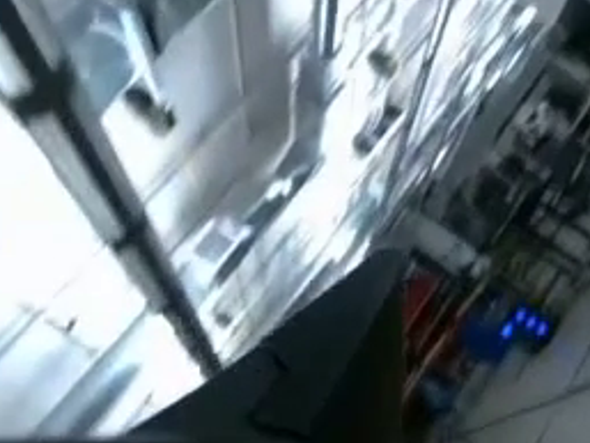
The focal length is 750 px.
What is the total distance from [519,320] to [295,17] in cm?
276.4

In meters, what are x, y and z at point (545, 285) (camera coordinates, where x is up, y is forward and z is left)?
(-0.493, 5.408, -1.868)

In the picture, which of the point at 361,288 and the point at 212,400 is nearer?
the point at 212,400

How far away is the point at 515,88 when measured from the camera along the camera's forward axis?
4.834 metres

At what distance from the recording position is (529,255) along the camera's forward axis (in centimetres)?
538.3

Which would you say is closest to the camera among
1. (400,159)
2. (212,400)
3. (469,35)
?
(212,400)

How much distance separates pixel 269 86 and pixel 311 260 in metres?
1.348

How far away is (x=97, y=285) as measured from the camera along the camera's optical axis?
4477 mm

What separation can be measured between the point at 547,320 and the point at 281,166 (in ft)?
7.461

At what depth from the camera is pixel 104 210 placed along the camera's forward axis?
3155mm

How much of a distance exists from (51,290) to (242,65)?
1574mm

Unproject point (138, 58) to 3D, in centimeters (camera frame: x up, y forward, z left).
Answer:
(72.8, 345.8, 67.2)

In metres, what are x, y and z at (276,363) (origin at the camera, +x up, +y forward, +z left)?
(-0.013, 0.072, 0.001)

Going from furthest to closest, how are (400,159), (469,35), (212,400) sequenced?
1. (400,159)
2. (469,35)
3. (212,400)

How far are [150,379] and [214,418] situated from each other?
5600 mm

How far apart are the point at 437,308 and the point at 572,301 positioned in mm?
1026

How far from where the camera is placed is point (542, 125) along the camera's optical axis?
16.339ft

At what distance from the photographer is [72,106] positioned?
275.4cm

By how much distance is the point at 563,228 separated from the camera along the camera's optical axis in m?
5.294

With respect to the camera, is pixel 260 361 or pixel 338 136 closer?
pixel 260 361

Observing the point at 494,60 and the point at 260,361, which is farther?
the point at 494,60

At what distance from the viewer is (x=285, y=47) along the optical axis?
15.596 feet

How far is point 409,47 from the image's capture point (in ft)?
15.989
